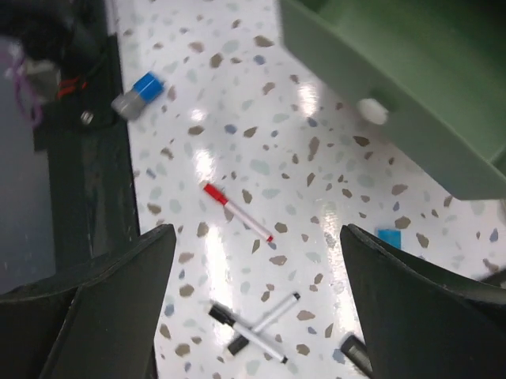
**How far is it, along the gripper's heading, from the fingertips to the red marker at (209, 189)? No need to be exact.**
17 centimetres

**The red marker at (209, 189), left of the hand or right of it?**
left

